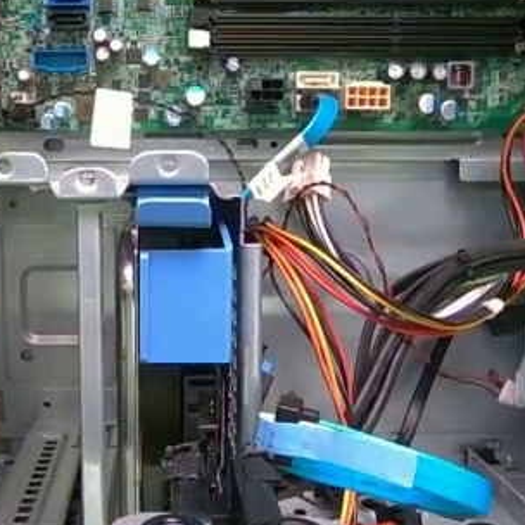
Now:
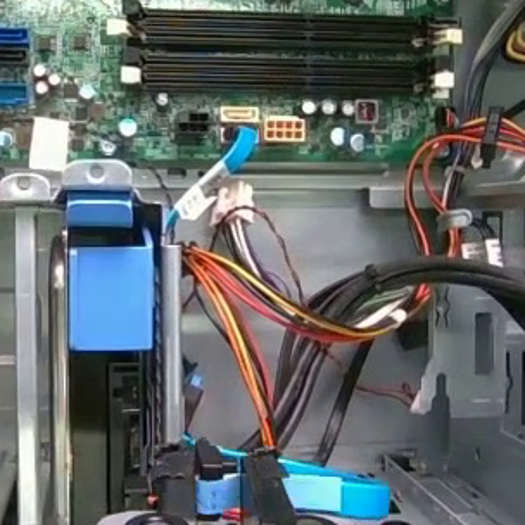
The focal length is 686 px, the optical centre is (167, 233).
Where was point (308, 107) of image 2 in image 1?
[394, 71]
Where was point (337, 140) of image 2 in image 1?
[426, 107]
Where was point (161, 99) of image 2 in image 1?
[231, 64]
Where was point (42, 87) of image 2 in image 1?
[103, 53]
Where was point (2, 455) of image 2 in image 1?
[64, 437]
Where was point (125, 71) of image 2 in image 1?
[192, 35]
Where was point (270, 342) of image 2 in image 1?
[345, 323]
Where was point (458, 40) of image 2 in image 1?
out of view
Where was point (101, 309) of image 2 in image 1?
[174, 317]
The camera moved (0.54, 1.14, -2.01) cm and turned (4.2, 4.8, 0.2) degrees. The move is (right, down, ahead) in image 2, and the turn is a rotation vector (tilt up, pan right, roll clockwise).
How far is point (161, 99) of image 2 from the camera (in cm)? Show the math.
Match in image 1: (231, 64)
Lens distortion: small
Corrected for the turn = (231, 64) rotated by (-4.2, -4.8, -0.2) degrees = (172, 117)
Disparity in y = 117 - 99 = 18 px
Pixels from centre = 117 - 233 = -116 px
Depth = (focal length * move down - pixels from centre * move ahead) / disparity = (686 * 1.14 - (-116) * (-2.01)) / 18 = (782.04 - 233.16) / 18 = 548.88 / 18 = 30.5 cm
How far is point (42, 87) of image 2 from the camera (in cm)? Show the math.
Match in image 1: (103, 53)
Lens distortion: small
Corrected for the turn = (103, 53) rotated by (-4.2, -4.8, -0.2) degrees = (45, 104)
Disparity in y = 104 - 87 = 17 px
Pixels from centre = 104 - 233 = -129 px
Depth = (focal length * move down - pixels from centre * move ahead) / disparity = (686 * 1.14 - (-129) * (-2.01)) / 17 = (782.04 - 259.29) / 17 = 522.75 / 17 = 30.8 cm
